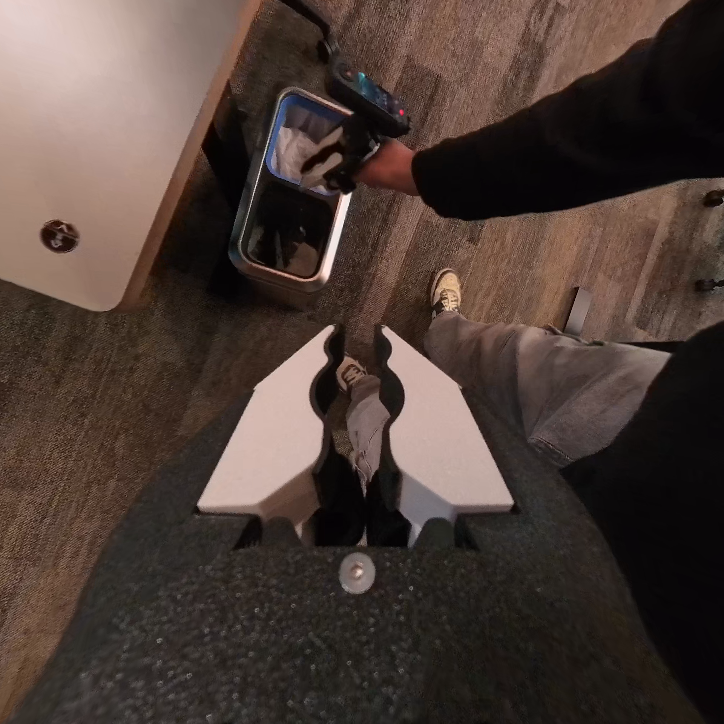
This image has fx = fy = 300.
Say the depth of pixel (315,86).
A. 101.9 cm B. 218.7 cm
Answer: A
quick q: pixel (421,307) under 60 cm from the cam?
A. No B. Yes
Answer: A
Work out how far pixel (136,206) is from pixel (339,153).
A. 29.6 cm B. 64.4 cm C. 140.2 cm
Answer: A
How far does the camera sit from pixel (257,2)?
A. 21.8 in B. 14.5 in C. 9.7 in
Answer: B
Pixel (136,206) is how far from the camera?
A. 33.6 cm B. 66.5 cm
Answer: A
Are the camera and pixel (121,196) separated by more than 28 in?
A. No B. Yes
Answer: A
